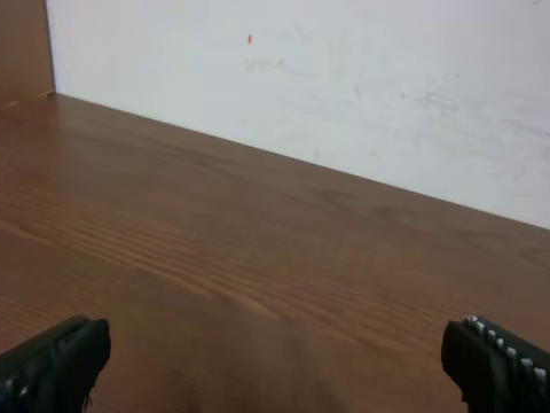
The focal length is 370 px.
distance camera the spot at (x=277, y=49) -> approx. 55.4 cm
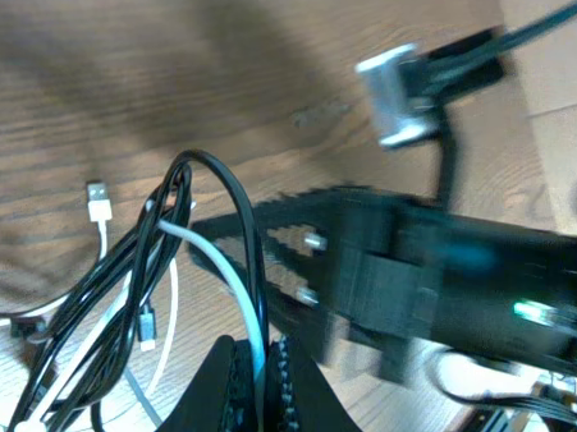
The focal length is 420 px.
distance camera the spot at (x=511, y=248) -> approx. 15.9 cm
